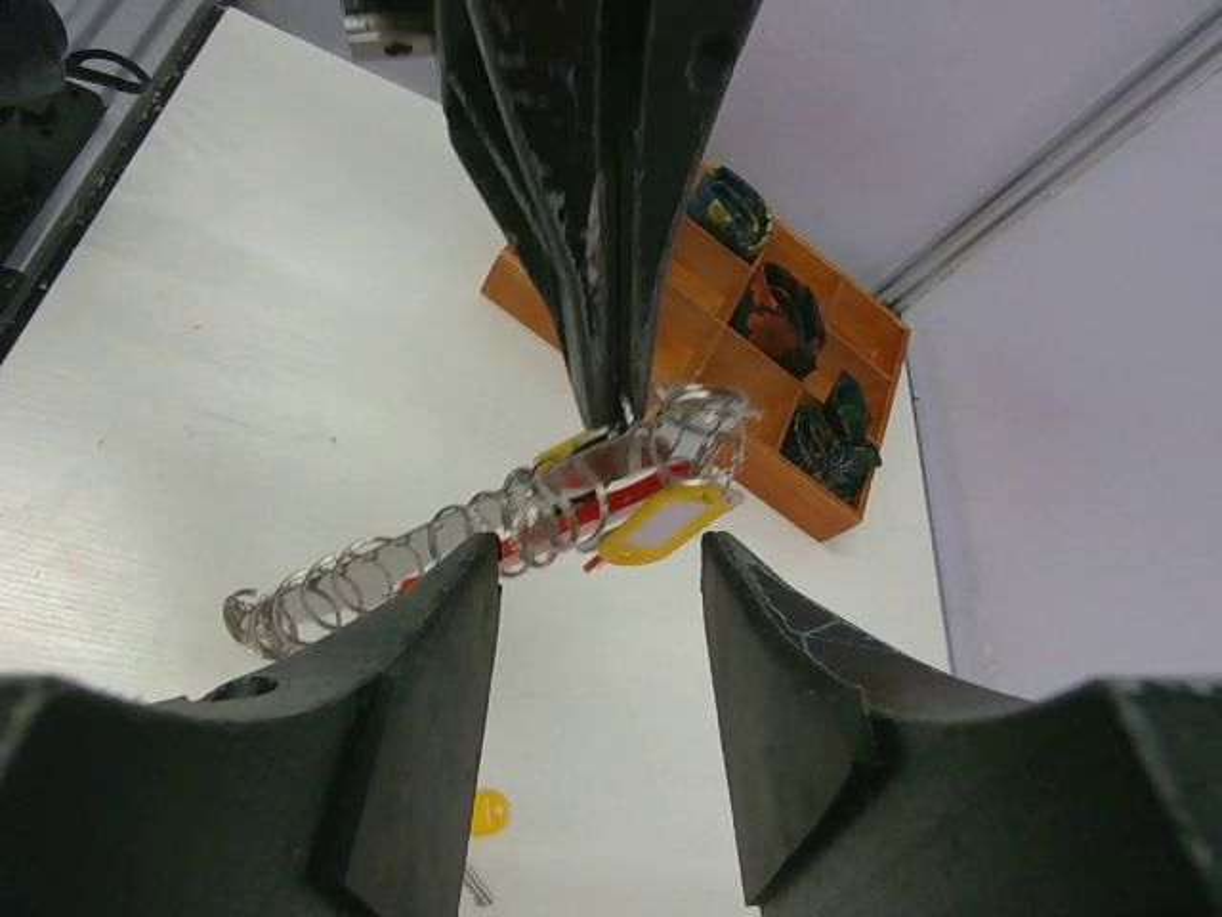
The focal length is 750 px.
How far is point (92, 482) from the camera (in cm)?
39.8
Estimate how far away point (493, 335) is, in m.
0.56
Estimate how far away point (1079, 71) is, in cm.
63.3
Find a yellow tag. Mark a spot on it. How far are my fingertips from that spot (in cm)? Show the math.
Where the fingertips would meet: pixel (601, 545), depth ≈ 14.9 cm
Yellow tag: pixel (680, 511), depth ≈ 18.2 cm
Ahead = object depth − fingertip depth = 18.2 − 14.9 = 3.3 cm
Right of the fingertips ≈ 1.9 cm
Down from the fingertips ≈ -0.5 cm
Distance = √(ahead² + right² + down²) = √(3.3² + 1.9² + (-0.5)²) = 3.8 cm
